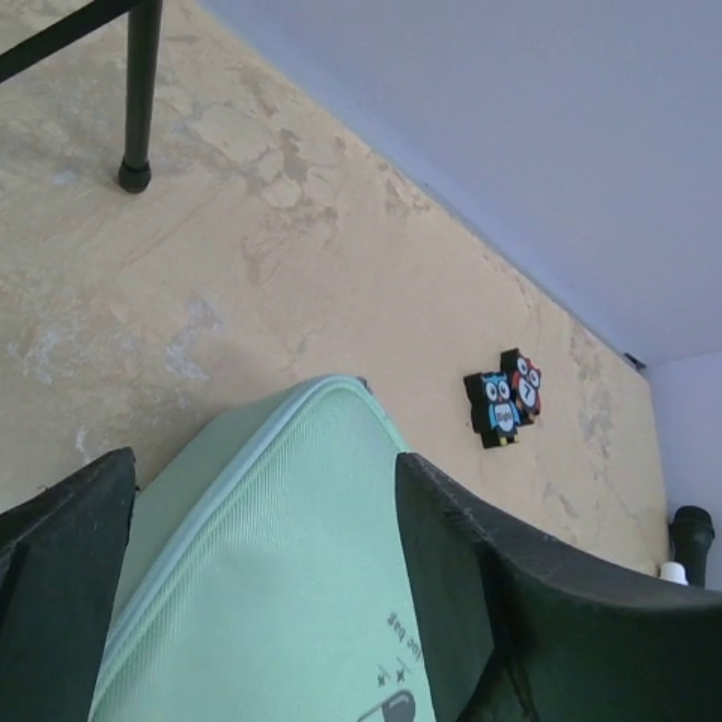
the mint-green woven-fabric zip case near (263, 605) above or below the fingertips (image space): Below.
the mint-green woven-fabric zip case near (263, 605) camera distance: 229mm.
